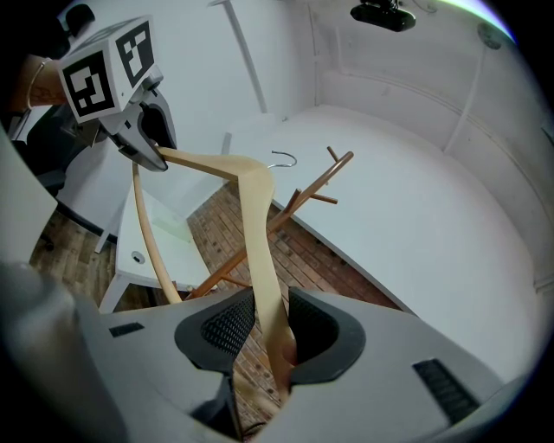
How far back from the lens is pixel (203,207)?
Looks like 1.144 m.
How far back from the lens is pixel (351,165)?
Looks like 0.803 m.
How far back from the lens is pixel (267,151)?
Looks like 1.079 m.
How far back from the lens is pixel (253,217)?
Looks like 0.121 m.
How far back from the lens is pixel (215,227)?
Looks like 0.993 m.
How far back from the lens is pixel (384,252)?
Looks like 0.520 m.
